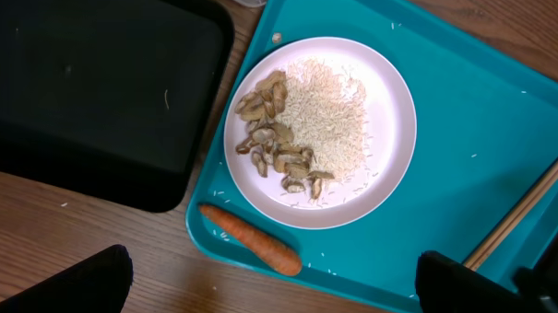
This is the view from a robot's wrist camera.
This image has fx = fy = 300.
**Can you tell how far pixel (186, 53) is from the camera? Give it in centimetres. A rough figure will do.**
27 centimeters.

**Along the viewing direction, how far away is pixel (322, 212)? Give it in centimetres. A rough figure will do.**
32 centimeters.

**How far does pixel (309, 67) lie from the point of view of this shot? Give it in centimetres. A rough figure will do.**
28 centimeters.

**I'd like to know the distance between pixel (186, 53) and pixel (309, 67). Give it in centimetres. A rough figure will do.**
11 centimeters.

